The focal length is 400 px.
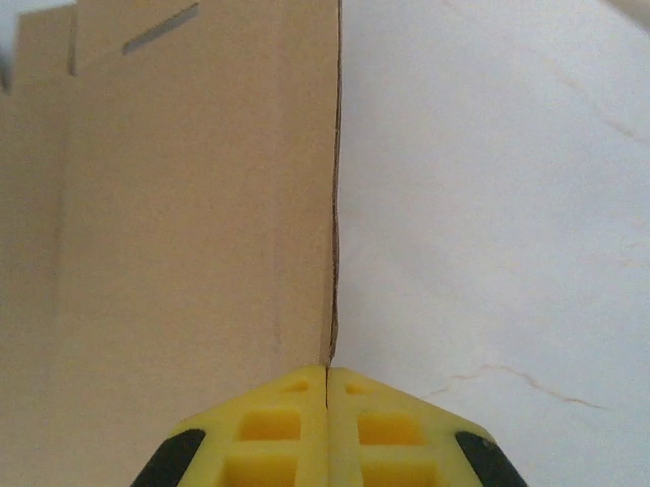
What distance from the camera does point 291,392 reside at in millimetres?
78

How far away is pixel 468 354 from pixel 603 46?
22.4 centimetres

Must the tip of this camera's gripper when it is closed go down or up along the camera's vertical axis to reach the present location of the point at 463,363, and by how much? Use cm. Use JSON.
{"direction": "down", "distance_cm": 3.8}

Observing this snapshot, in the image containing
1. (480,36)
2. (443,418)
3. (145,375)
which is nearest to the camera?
(443,418)

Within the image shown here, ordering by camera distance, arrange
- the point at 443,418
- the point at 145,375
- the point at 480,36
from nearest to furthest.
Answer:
the point at 443,418
the point at 145,375
the point at 480,36

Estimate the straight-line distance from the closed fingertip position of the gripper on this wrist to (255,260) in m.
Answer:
0.135

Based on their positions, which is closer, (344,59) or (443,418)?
(443,418)

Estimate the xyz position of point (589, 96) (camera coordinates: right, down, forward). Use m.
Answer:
(0.175, -0.096, 0.259)

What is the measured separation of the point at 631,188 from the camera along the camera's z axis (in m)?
0.250

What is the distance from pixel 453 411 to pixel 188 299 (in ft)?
0.553

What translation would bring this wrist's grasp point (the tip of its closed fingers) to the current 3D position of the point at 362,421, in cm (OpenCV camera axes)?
(0.6, -0.2, -2.4)

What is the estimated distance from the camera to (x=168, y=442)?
6.1 cm

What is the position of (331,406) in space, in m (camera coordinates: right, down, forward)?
(0.002, 0.029, 0.071)

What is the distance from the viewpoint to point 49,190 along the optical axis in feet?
0.853

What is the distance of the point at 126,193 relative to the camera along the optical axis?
0.251 metres

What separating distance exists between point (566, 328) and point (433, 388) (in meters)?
0.089

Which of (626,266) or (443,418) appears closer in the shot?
(443,418)

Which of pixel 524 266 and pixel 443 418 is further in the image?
pixel 524 266

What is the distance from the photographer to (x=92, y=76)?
26.8 centimetres

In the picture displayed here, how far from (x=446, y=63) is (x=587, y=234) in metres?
0.143

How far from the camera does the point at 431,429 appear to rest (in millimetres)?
64

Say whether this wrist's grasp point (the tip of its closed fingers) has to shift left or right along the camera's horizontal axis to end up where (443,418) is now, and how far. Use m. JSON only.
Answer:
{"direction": "right", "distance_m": 0.019}

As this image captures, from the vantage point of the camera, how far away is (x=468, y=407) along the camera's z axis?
9.21 inches

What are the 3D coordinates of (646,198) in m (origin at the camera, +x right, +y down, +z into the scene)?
(0.204, -0.029, 0.249)

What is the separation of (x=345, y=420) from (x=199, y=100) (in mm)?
233

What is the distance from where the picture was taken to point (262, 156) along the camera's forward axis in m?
0.230
